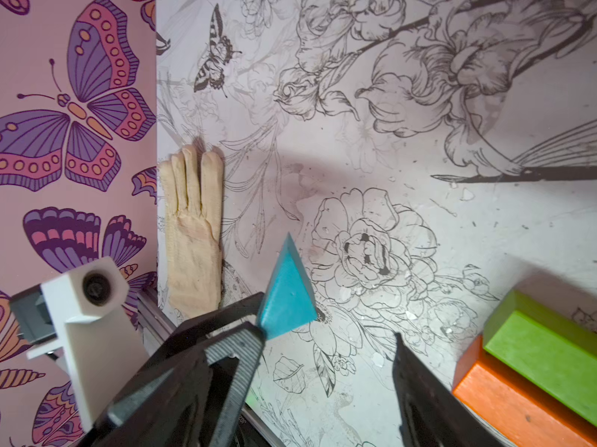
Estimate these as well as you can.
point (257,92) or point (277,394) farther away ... point (277,394)
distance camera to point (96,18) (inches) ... 13.9
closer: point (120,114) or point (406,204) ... point (406,204)
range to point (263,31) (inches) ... 9.3
